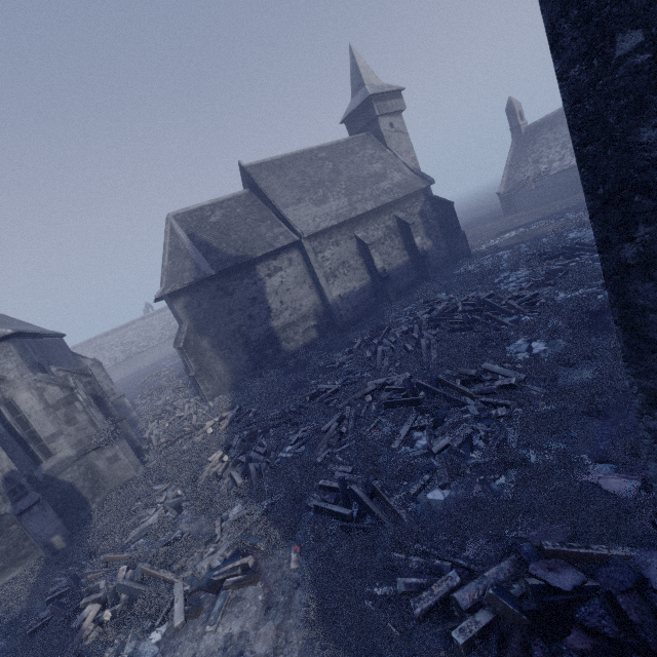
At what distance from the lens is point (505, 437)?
7.21 m

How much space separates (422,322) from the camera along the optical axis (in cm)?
1575

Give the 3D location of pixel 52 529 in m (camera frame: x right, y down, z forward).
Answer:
(-8.94, 6.51, 10.66)

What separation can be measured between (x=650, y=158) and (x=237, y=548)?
32.9 ft

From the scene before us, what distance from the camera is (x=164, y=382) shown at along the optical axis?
33.4 m

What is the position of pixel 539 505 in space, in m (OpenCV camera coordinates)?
(3.55, 2.98, 5.54)

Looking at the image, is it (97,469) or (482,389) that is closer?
(482,389)

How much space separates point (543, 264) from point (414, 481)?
1568 cm

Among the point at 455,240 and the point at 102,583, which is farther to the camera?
the point at 455,240

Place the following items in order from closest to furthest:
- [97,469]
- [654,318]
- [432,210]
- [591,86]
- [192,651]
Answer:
1. [591,86]
2. [654,318]
3. [192,651]
4. [97,469]
5. [432,210]

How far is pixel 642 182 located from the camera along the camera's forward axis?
3059mm

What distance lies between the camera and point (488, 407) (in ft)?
27.3

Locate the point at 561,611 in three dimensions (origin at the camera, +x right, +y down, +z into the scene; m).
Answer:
(2.78, 3.39, 3.93)

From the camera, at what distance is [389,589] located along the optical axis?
5.35 meters

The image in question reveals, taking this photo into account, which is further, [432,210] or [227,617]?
[432,210]

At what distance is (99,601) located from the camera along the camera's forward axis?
7.91m

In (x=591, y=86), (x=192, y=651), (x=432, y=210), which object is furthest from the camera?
(x=432, y=210)

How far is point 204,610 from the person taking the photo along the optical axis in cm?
679

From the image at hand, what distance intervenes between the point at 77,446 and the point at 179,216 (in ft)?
47.2

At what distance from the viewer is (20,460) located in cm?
1137

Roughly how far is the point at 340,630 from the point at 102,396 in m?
15.8

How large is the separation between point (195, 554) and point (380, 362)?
9176 mm

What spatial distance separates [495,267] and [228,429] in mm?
18095
